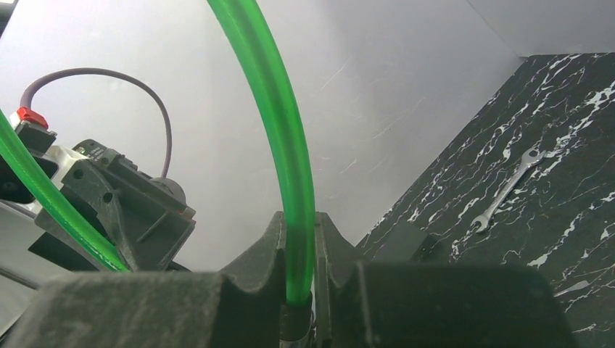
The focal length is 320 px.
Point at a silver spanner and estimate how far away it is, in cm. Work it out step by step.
Position in the image: (530, 159)
Edge pixels: (479, 224), (537, 150)
Size in the image = sqrt((537 - 479)^2 + (224 - 150)^2) = 94 px
Actual size ≈ 16.6 cm
Distance from the camera = focal length * actual size / size in the image = 320 * 16.6 / 94 = 56.5 cm
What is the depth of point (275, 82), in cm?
10.0
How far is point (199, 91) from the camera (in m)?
0.740
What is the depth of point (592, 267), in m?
0.380
